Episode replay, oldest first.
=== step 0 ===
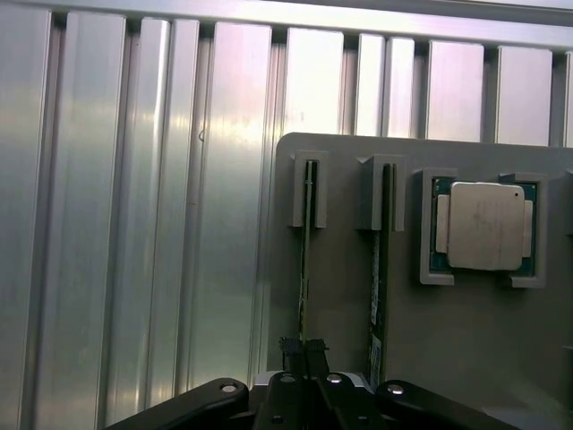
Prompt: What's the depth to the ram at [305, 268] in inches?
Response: approx. 6.5 inches

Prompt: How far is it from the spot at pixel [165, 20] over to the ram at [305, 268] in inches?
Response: approx. 6.1 inches

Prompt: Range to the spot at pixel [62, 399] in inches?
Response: approx. 7.3 inches

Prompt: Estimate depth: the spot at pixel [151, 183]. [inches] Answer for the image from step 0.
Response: approx. 7.4 inches

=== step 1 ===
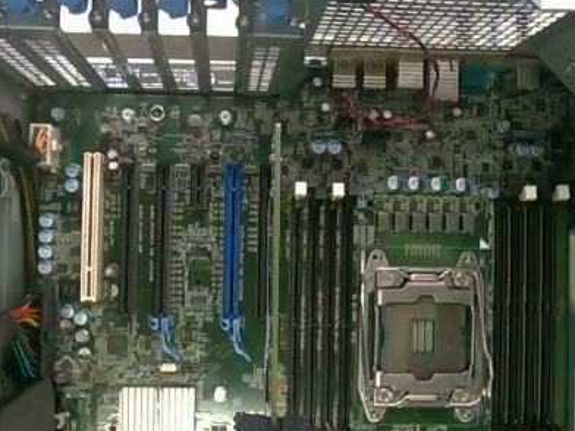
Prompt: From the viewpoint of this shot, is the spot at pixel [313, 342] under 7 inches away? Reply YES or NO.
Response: NO

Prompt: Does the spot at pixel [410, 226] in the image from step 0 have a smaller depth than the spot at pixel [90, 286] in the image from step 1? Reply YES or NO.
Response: YES

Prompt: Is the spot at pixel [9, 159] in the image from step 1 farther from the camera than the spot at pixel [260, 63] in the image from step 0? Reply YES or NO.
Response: YES

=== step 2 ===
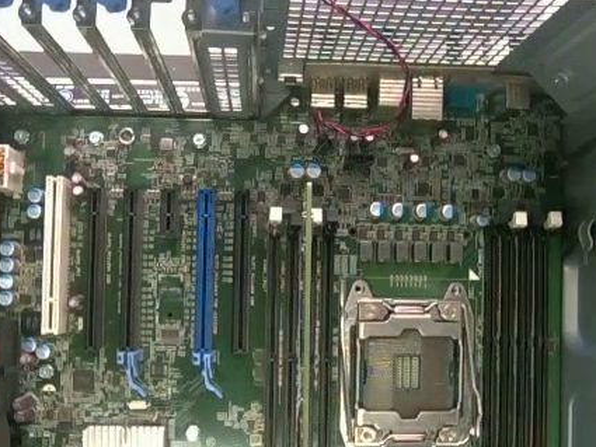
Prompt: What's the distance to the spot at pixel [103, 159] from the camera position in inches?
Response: approx. 12.3 inches

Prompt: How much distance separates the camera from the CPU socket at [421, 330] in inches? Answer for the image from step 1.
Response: approx. 13.9 inches

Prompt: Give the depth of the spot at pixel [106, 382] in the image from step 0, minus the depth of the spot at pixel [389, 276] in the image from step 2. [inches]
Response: -5.1 inches

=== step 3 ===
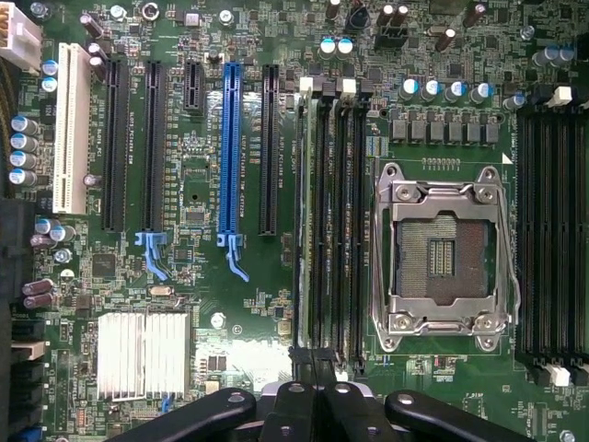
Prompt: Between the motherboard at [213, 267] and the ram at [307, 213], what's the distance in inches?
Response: approx. 2.3 inches

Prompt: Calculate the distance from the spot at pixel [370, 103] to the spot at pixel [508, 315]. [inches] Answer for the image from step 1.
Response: approx. 6.0 inches

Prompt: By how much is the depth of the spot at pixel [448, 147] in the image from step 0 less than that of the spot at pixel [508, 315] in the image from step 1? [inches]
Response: 6.7 inches

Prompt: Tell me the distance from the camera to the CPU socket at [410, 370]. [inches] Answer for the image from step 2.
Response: approx. 12.1 inches

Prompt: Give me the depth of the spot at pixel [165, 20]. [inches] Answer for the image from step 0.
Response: approx. 7.5 inches

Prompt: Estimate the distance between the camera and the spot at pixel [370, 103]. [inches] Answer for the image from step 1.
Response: approx. 14.0 inches

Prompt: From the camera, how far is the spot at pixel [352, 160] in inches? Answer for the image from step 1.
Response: approx. 13.9 inches

